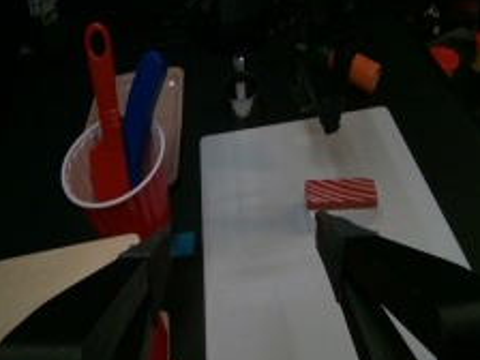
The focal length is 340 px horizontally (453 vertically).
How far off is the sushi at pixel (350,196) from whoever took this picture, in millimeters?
Around 364mm.
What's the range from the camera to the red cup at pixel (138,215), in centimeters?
31.7cm, roughly.
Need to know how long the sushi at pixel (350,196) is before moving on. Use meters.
About 0.075m.
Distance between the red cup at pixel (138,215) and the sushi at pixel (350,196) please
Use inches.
Around 8.7in.
